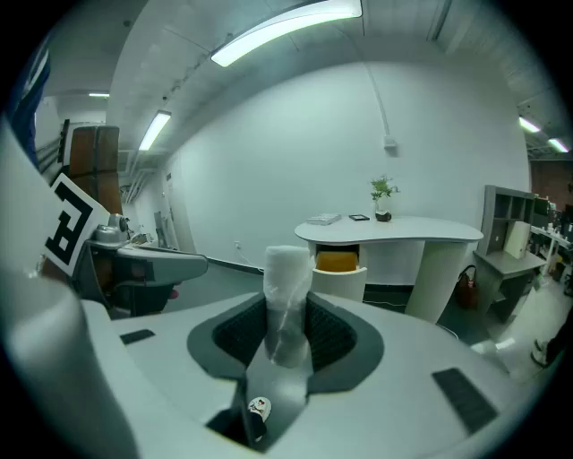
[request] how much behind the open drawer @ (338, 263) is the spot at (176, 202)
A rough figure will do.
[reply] 1443 millimetres
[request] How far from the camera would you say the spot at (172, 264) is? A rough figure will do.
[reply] 112 millimetres
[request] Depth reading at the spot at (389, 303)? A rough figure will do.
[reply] 951 millimetres
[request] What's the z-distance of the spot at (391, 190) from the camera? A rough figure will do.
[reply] 764 millimetres
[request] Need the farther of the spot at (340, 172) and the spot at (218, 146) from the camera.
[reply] the spot at (218, 146)
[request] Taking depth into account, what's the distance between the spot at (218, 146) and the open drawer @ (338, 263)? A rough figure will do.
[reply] 1876 millimetres
